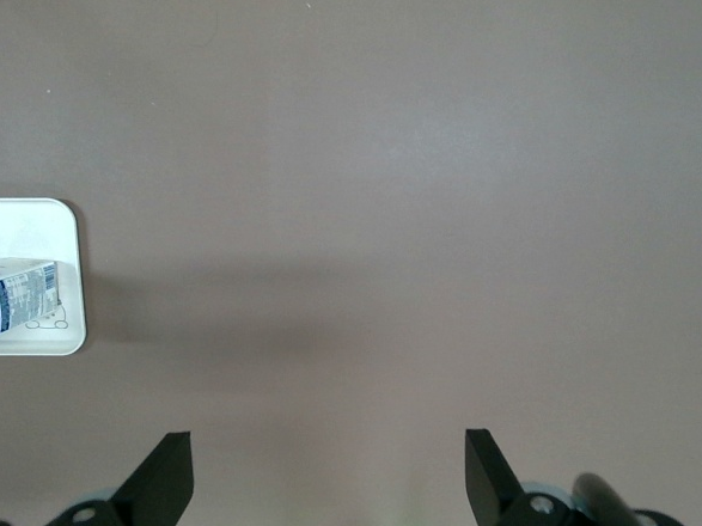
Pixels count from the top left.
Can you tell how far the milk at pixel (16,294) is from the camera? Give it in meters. 0.563 m.
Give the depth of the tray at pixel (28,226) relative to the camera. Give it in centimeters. 63.6 cm.
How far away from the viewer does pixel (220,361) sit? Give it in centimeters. 66.1 cm.
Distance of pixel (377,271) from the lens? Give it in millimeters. 636 mm.
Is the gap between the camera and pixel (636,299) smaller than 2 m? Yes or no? Yes.
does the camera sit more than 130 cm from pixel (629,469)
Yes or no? No.
